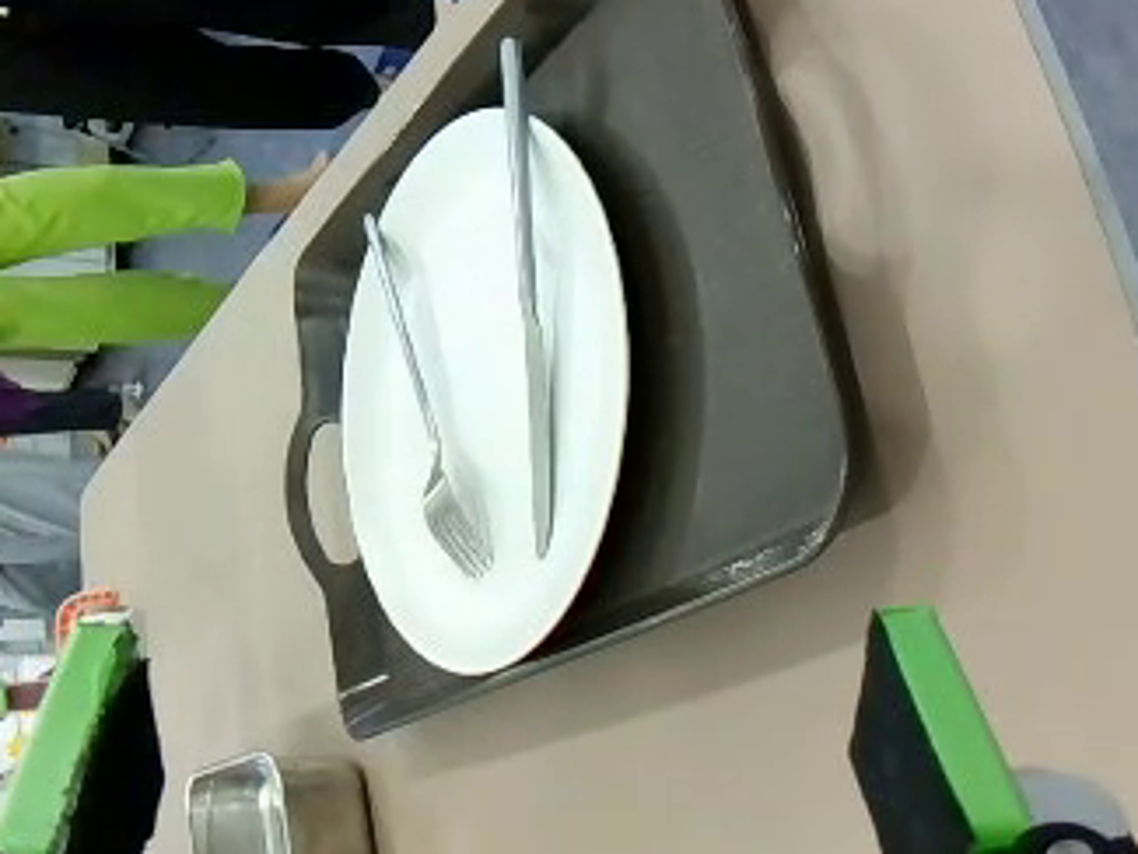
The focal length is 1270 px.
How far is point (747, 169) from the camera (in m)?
0.460
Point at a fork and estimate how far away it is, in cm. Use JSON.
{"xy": [449, 523], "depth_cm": 59.7}
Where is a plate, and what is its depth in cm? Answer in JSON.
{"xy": [442, 218], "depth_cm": 62.5}
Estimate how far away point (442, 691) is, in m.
0.614
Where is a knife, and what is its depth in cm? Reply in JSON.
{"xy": [512, 54], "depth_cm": 53.9}
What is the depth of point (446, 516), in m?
0.601
